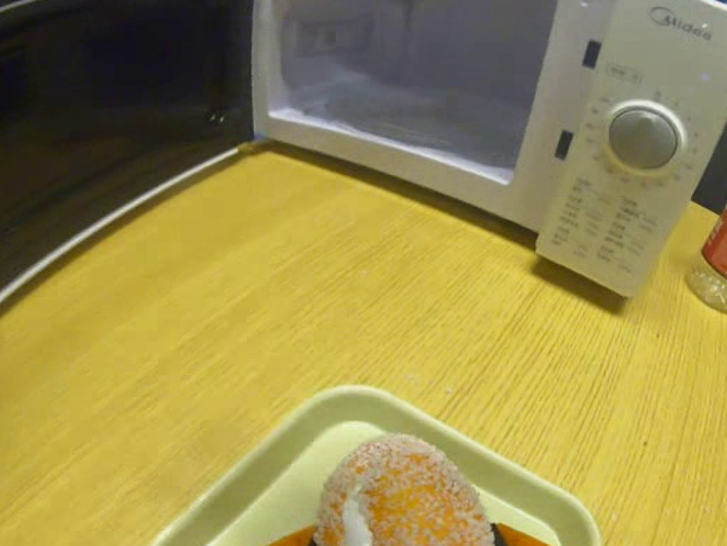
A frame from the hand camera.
### Could you estimate how far the surface at x=260, y=28 is from the camera in inches?
Its depth is about 14.0 in.

### Please identify which of the white microwave at x=625, y=120 and the pale green tray at x=236, y=509 is nearest the camera.
Closer: the pale green tray

### distance from camera to the surface at x=233, y=282 in inches?
The depth is 10.9 in.

### the surface at x=143, y=377 or the surface at x=350, y=309 nearer to camera
The surface at x=143, y=377, I think.

### Of the surface at x=183, y=503 and the surface at x=598, y=42, which sits deeper in the scene?
The surface at x=598, y=42, I'd say.

### What's the camera depth reading for the surface at x=115, y=171 in inches?
It's roughly 12.4 in from the lens.

### Determine the distance from the pale green tray at x=236, y=509 to the white microwave at x=625, y=120. Use inches.
Straight line: 11.5 in.

